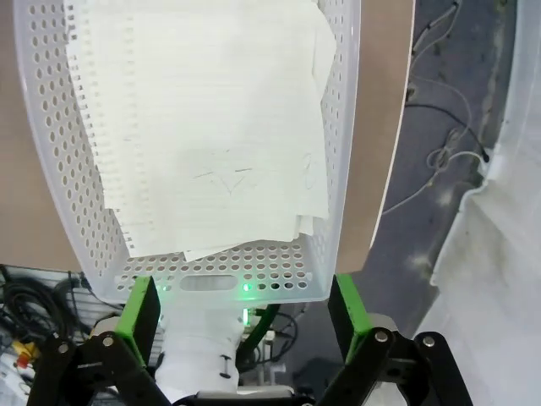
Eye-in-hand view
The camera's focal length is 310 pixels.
Would you say the point at [233, 315] lies more than 100cm from where the camera is?
[a] No
[b] Yes
a

Depth to the white tray near [51, 152], please.
[a] 17.7cm
[b] 35.7cm
a

What is the direct line distance between the white tray near [51, 152] and the point at [492, 252]?
[a] 146.8cm
[b] 1277.6cm
[c] 301.9cm
[d] 621.0cm
a

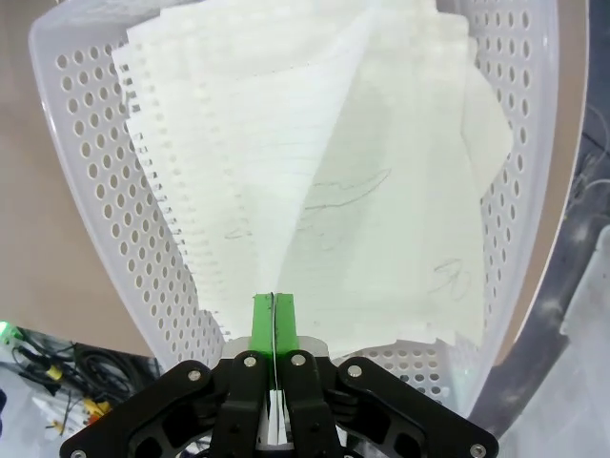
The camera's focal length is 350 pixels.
Would you say the point at [364, 240] lies more than 9cm from where the camera is?
[a] Yes
[b] No
a

Depth to the point at [348, 28], please.
[a] 7.8cm
[b] 26.6cm
[c] 4.2cm
[d] 14.4cm
d

What is the direct line distance between the tray near [86, 161] and the point at [348, 28]?
[a] 3.6cm
[b] 14.4cm
[c] 28.7cm
[d] 7.2cm
b

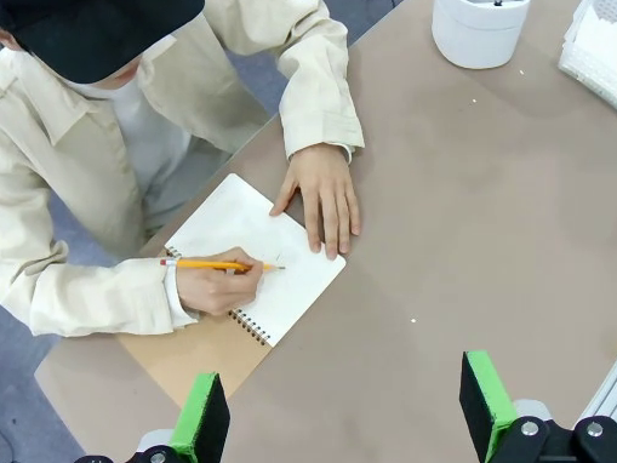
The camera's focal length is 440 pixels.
Would you say the point at [452, 258] lies more than 40cm from where the camera is?
[a] No
[b] Yes
b

Depth to the open spiral notebook near [261, 247], please.
[a] 110.7cm
[b] 215.7cm
[c] 56.8cm
c

What is the direct line distance between the open spiral notebook near [261, 247] and the point at [39, 194]?
[a] 31.4cm
[b] 15.5cm
[c] 63.2cm
a

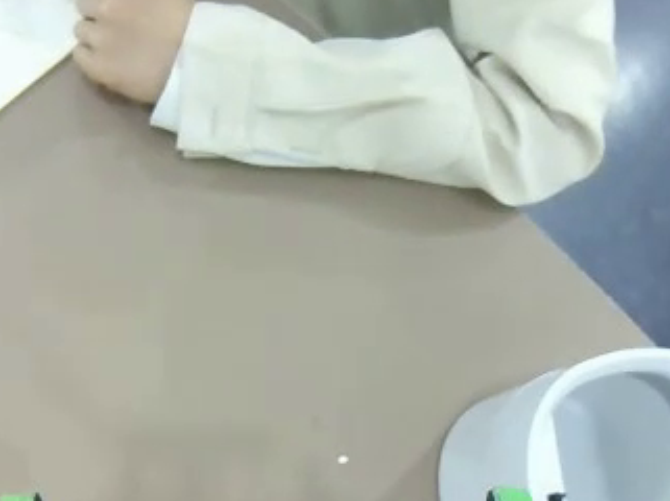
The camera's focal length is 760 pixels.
Would you say the white bin near [633, 483] lies more than 20cm from where the camera is?
[a] Yes
[b] No
a

Depth to the point at [524, 472], please.
[a] 19.0cm
[b] 32.7cm
b

What is the direct line distance between the white bin near [633, 483] and the point at [508, 145]?
[a] 12.0cm
[b] 22.2cm
b

